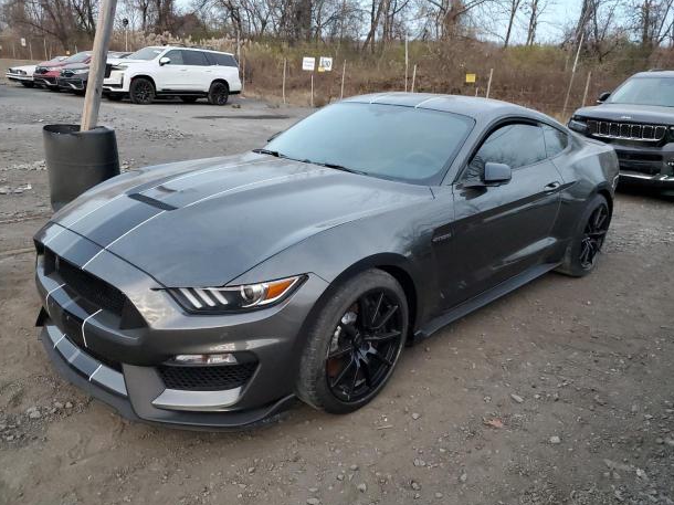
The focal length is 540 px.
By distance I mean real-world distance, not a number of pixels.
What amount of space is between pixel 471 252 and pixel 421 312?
543 mm

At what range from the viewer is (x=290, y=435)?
8.53ft

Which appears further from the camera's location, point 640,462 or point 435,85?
point 435,85

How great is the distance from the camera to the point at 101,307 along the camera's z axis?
94.7 inches

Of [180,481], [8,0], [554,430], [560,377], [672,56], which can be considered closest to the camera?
[180,481]

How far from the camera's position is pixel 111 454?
2.41 meters

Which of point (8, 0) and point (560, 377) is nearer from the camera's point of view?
point (560, 377)

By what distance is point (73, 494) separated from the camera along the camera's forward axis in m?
2.18

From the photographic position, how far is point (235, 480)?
2308 mm

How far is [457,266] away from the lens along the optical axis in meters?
3.22

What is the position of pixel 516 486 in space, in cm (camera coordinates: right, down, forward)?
(79, 103, 236)

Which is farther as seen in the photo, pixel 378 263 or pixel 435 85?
pixel 435 85

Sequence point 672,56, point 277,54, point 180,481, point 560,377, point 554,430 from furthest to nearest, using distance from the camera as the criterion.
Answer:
point 277,54 > point 672,56 > point 560,377 > point 554,430 > point 180,481

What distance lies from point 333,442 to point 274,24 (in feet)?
138

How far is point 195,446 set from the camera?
2492 mm

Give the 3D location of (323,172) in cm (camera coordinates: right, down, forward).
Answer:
(-8, -48, 326)

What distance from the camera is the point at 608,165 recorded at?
192 inches

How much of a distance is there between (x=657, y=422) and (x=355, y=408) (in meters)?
1.63

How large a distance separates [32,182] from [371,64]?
74.9 ft

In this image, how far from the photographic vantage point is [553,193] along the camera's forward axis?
158 inches

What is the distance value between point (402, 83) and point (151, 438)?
24.9 meters

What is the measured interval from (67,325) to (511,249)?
2.74 metres

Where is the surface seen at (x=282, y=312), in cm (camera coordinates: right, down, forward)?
(-23, 25, 227)
